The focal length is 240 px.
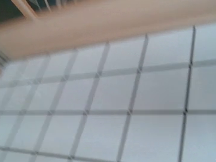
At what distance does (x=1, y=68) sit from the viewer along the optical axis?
839 millimetres

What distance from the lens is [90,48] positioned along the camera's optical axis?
2.046 ft

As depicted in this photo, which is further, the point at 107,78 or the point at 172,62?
the point at 107,78

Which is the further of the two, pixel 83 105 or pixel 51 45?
pixel 51 45

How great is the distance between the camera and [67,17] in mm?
613

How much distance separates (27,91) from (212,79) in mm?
459

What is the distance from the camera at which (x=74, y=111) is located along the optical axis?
51.0cm

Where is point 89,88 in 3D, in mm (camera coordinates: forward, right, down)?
(534, -42, 17)

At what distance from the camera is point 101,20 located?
594 millimetres

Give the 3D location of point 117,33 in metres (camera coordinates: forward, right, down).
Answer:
(0.603, 0.023, -0.116)

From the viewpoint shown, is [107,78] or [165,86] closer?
[165,86]

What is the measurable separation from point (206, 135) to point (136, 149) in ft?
0.359

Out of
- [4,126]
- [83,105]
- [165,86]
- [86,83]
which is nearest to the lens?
[165,86]

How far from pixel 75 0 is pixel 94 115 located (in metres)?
0.276

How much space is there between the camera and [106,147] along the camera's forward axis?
0.418m

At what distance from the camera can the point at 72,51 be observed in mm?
652

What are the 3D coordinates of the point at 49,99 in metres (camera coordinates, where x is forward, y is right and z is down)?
(0.575, -0.145, 0.046)

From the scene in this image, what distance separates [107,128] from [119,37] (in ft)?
0.826

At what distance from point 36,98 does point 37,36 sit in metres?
0.206

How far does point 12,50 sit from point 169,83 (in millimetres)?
573

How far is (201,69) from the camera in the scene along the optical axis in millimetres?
432

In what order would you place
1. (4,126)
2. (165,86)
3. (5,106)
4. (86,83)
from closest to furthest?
1. (165,86)
2. (86,83)
3. (4,126)
4. (5,106)

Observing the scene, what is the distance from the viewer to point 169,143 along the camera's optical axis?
37.3 centimetres
